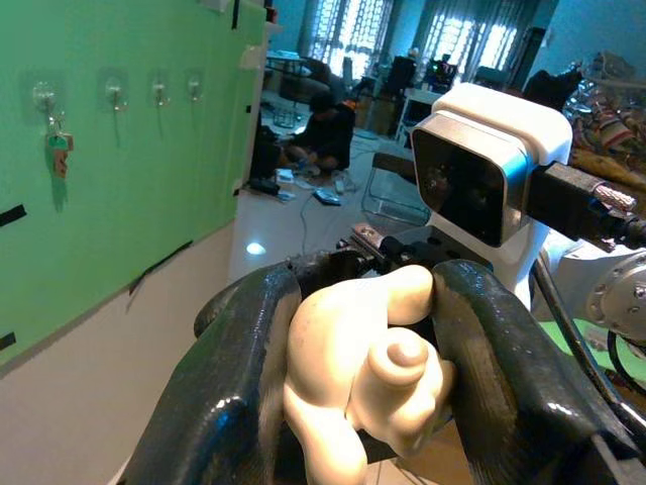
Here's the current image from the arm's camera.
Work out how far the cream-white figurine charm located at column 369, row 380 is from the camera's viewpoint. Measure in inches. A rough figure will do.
Somewhere near 3 in.
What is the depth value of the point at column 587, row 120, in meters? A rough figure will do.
Approximately 1.21 m.
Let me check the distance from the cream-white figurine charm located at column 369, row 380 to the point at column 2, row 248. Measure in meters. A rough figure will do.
About 0.48 m, straight-line.
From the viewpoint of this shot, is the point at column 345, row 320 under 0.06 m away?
No
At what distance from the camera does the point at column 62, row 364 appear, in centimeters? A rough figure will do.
Somewhere near 56 cm.
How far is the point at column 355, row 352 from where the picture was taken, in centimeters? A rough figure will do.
I'd estimate 8 cm.
